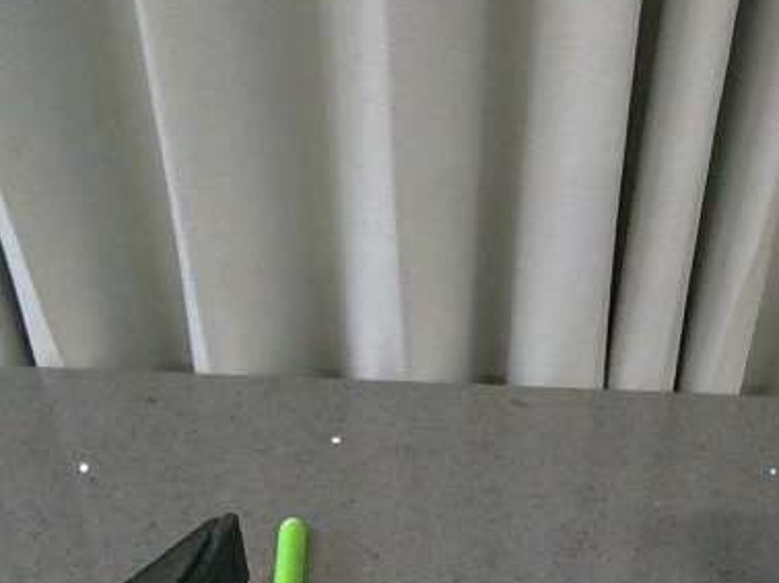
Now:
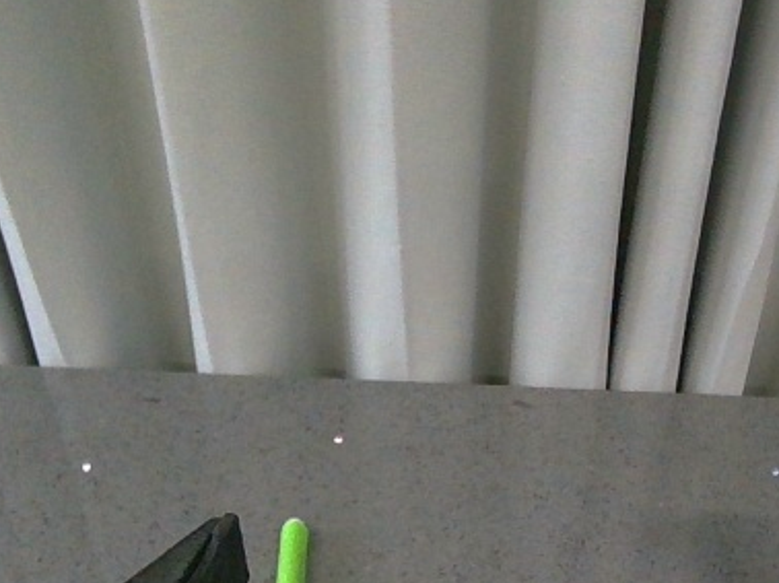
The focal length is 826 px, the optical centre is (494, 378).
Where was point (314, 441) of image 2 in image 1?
[311, 441]
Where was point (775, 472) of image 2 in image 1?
[773, 471]
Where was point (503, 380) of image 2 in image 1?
[501, 379]
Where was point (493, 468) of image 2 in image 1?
[491, 468]
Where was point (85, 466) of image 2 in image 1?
[82, 467]
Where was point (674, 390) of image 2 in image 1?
[672, 389]
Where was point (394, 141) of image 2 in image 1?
[391, 140]
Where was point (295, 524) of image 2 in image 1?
[293, 524]
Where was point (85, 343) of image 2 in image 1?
[82, 343]
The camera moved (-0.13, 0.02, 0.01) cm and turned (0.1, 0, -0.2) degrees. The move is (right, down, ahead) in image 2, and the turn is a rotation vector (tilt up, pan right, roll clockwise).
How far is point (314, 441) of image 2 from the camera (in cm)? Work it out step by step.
Match in image 1: (311, 441)
Lens distortion: small
Without the rotation = (311, 441) rotated by (-0.1, 0, 0.2) degrees = (311, 442)
Shift in x = 311 - 314 = -3 px, too small to triangulate
Depth by eye ≈ 58.7 cm
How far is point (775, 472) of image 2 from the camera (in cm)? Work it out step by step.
Match in image 1: (773, 471)
Lens distortion: small
Without the rotation = (773, 471) rotated by (-0.1, 0, 0.2) degrees = (773, 473)
Shift in x = 773 - 775 = -2 px, too small to triangulate
Depth by eye ≈ 58.3 cm
